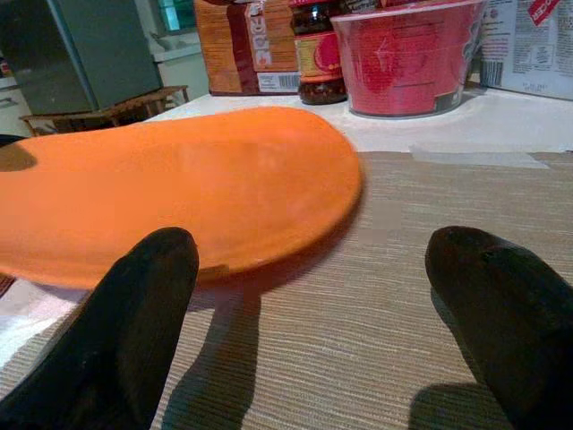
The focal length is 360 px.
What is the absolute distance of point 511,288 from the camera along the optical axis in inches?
2.67

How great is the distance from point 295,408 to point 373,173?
14.9cm

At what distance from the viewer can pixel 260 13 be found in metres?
0.43

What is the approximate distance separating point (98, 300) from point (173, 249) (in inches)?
0.90

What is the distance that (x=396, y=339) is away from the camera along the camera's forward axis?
0.10m

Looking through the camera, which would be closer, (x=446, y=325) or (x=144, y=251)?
(x=144, y=251)

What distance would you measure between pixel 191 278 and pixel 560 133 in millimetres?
256

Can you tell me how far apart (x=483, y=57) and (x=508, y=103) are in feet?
0.24

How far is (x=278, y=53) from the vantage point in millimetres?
449

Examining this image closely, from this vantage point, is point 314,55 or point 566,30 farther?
point 314,55

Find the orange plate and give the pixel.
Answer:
[180,189]

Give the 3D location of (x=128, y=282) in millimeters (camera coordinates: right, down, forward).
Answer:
(-31, 14, 70)

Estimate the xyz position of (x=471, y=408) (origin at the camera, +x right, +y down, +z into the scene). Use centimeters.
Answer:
(4.4, 4.7, 8.4)

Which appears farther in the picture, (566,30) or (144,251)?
(566,30)

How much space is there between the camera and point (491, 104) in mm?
313

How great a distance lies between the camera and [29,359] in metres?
0.12

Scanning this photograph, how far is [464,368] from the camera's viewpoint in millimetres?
93

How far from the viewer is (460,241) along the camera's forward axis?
0.281 ft
